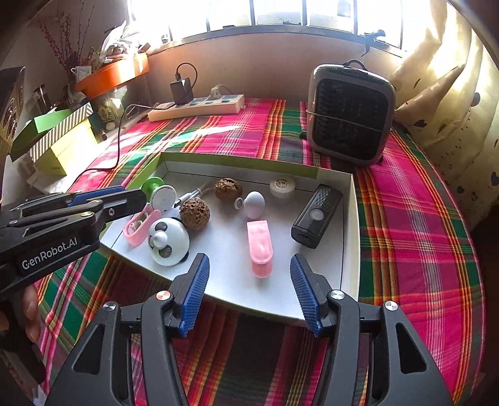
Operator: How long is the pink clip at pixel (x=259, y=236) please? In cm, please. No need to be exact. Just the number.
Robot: 5
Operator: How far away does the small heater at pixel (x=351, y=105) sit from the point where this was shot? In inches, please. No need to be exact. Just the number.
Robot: 7
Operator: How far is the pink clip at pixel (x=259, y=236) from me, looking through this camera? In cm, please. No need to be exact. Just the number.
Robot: 15
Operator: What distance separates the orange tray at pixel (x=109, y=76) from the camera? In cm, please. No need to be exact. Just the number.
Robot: 34
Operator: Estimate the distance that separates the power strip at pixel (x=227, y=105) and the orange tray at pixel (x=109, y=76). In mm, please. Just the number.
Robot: 380
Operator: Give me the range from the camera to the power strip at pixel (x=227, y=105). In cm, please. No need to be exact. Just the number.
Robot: 38
